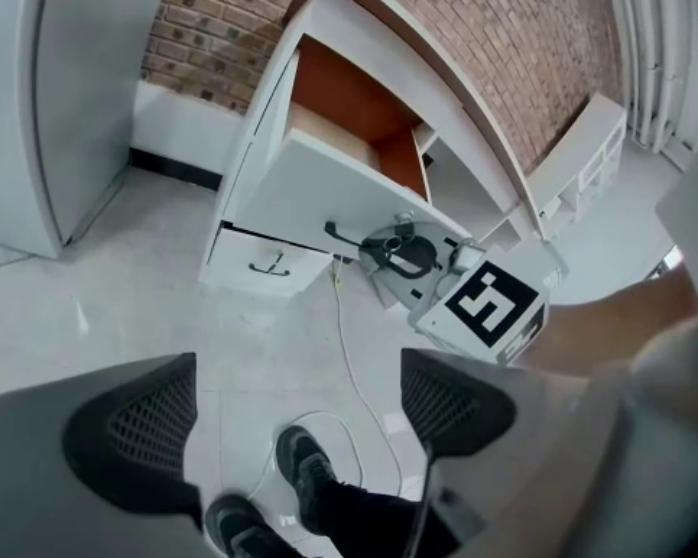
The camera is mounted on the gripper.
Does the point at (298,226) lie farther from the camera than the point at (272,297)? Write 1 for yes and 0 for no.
0
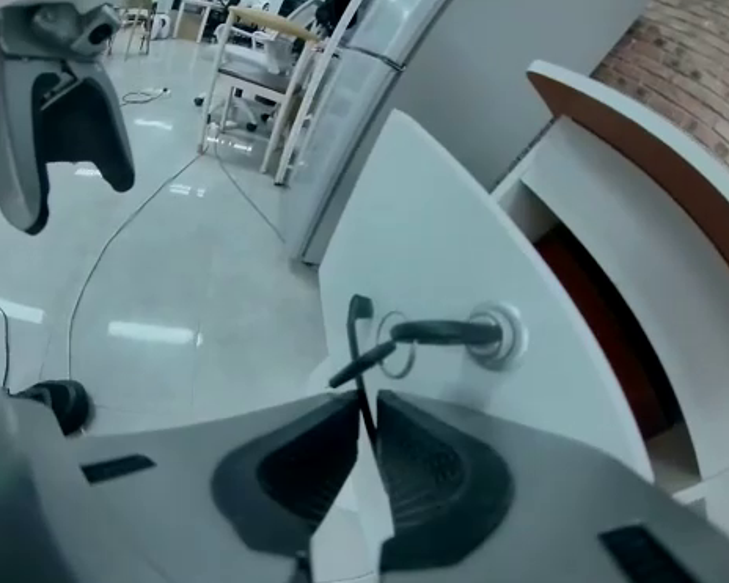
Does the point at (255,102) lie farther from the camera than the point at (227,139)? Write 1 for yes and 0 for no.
1
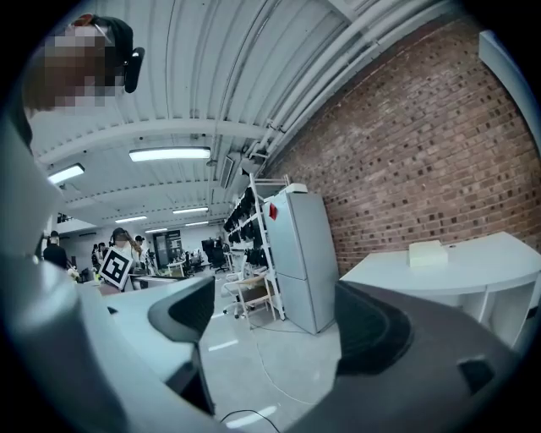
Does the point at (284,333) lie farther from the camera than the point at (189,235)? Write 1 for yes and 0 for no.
0
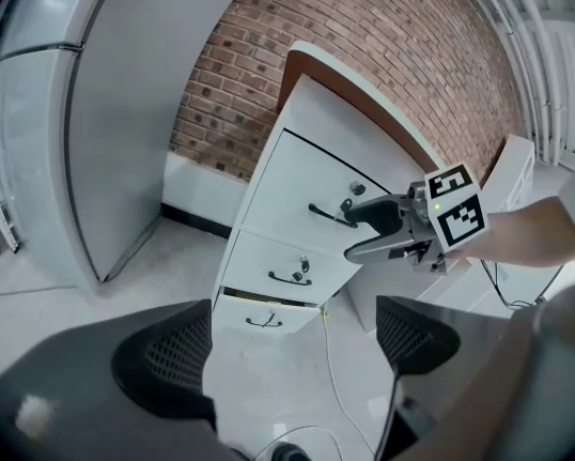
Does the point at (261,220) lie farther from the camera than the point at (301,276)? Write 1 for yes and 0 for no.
0
